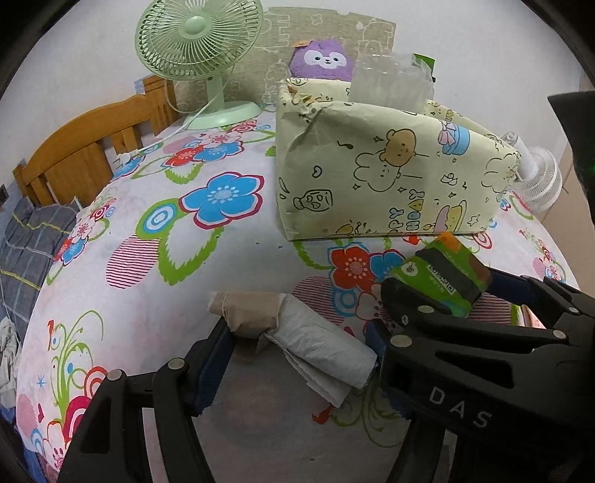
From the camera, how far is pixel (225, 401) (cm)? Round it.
10
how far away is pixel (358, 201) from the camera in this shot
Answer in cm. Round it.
14
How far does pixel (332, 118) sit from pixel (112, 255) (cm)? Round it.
20
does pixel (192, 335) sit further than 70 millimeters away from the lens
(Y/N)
Y.
